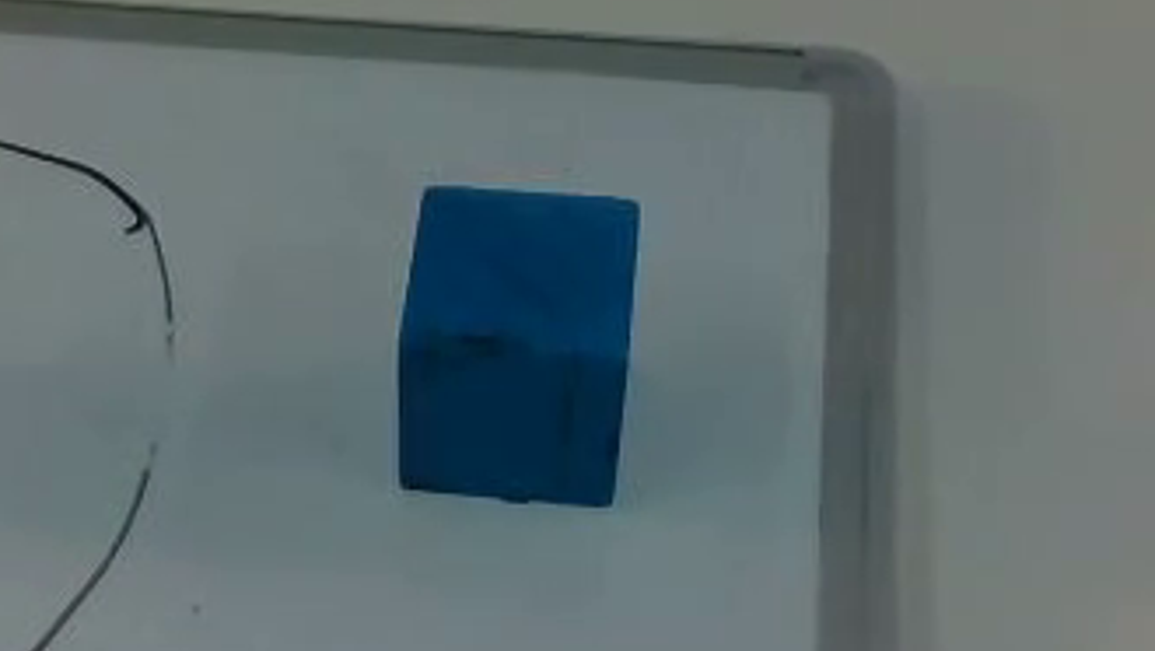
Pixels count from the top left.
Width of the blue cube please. 1.9 inches
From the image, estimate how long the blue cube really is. 2.7 inches
